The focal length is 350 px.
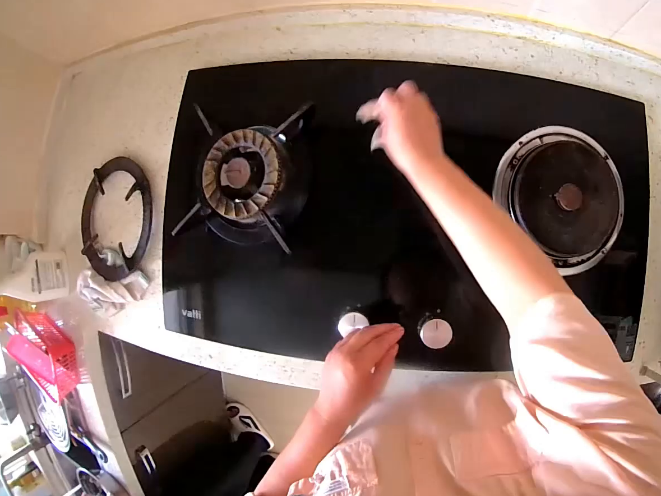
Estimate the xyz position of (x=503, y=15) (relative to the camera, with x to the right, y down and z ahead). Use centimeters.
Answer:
(23.8, -35.3, 38.1)

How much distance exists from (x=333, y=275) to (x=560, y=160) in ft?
2.988

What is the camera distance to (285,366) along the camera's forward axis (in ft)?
1.707

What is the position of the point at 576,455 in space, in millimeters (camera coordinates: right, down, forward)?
(150, 144, 153)

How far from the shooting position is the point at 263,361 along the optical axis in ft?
1.724

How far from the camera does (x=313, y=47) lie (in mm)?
486

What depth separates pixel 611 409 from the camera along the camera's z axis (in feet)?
0.503

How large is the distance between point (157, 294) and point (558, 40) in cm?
79.8

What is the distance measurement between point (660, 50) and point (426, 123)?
1.542ft

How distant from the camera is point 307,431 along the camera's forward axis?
1.200 feet

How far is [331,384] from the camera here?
1.186ft

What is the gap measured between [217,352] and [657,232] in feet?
2.524

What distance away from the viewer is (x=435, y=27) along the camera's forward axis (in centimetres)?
43.0

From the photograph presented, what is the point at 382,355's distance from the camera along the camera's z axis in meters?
0.363

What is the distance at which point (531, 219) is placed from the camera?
0.396 m

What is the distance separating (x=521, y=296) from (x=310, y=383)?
35.1 cm

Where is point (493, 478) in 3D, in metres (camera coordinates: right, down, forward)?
(0.111, 0.182, 0.200)
